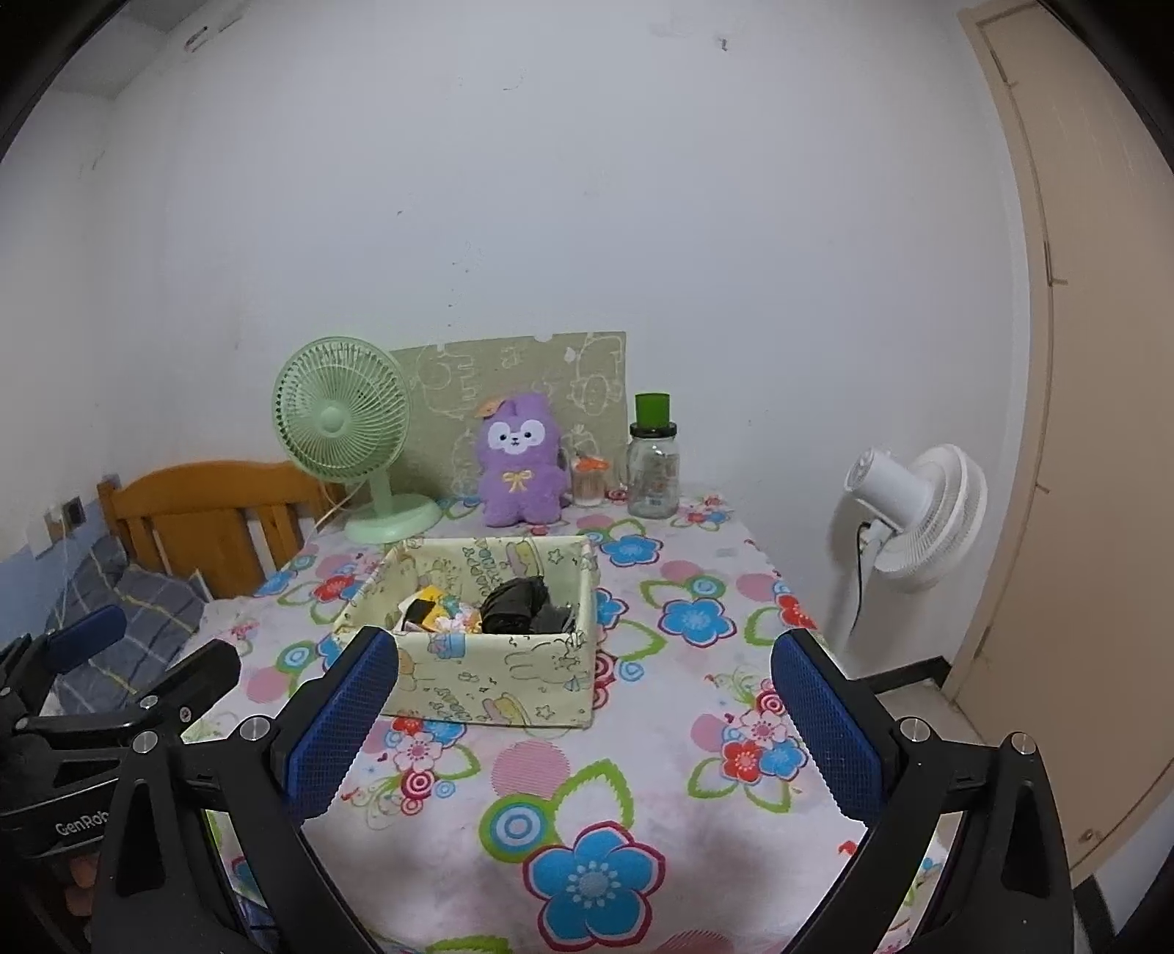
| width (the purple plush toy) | 12.1 cm |
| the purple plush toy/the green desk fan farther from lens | the purple plush toy |
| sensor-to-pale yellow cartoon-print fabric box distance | 30.0 cm |
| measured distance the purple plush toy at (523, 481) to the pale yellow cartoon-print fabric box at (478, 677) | 40.3 cm |
